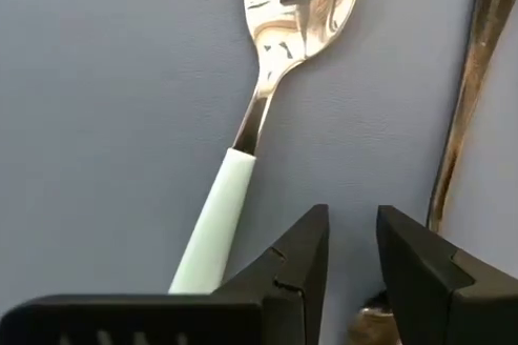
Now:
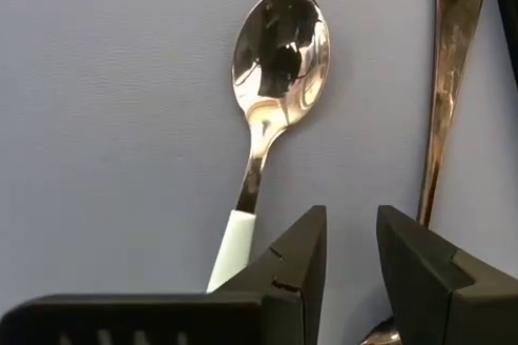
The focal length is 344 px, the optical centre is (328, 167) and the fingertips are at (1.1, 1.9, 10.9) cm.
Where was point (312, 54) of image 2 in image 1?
out of view
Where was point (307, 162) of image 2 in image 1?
[320, 110]
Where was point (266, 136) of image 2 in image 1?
[277, 70]
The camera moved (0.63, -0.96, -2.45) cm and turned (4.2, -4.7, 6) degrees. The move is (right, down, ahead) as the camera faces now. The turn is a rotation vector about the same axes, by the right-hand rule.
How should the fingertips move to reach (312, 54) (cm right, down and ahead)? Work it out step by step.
Match in image 1: out of view, so can't triangulate
Depth ≈ 10.5 cm
Right of the camera = (x - centre x) · depth / focal length = (312 - 328) · 10.5 / 344 = -0.5 cm
Down from the camera = (y - centre y) · depth / focal length = (54 - 167) · 10.5 / 344 = -3.4 cm
From the fingertips = (right, down, depth) - fingertips = (-0.5, -3.4, 10.5) - (1.1, 1.9, 10.9) = (-1.6, -5.3, -0.4) cm
Between the fingers? no
